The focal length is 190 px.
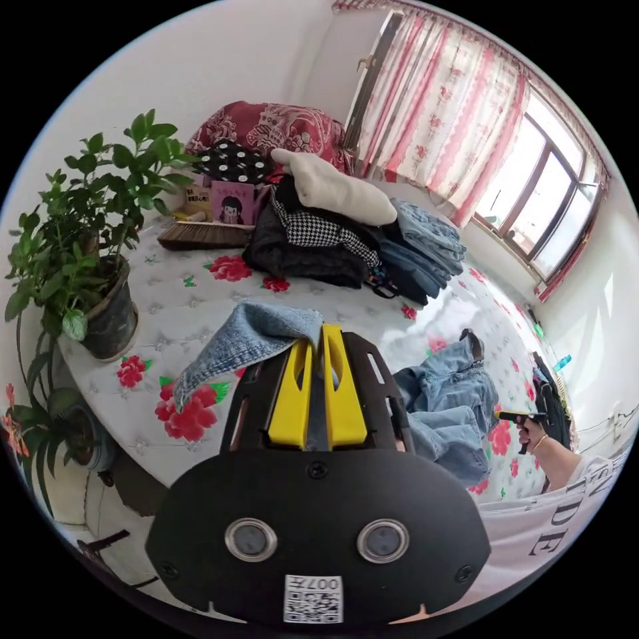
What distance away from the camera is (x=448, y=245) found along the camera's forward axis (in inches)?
23.57

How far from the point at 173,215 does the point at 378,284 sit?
3.615 feet

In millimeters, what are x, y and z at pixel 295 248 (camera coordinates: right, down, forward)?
(-81, -234, 547)

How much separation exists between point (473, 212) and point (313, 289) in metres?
1.880

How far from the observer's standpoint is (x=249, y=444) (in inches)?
2.23

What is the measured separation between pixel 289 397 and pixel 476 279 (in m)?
1.902

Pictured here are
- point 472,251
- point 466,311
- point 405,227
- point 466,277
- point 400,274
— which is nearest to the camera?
point 405,227

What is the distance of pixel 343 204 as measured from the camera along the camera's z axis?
1.457 ft

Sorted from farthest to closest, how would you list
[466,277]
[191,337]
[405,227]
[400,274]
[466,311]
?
1. [466,277]
2. [466,311]
3. [400,274]
4. [405,227]
5. [191,337]

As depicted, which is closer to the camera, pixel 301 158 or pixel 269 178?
pixel 301 158

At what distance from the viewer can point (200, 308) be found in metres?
0.457

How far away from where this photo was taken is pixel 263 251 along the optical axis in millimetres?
535

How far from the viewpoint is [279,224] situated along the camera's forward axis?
1.728 ft

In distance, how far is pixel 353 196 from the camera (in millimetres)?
440

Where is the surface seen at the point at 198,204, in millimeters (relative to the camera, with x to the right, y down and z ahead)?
(-646, -627, 726)

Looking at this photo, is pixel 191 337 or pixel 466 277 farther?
pixel 466 277

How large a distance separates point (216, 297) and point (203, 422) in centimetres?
34.6

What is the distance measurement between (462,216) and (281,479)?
2.138m

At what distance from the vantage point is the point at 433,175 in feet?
4.022

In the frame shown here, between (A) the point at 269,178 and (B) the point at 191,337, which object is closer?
(B) the point at 191,337

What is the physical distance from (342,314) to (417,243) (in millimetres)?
379

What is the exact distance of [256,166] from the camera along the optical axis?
0.634m

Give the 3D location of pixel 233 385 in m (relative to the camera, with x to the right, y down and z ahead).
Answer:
(-0.190, 0.129, 0.361)
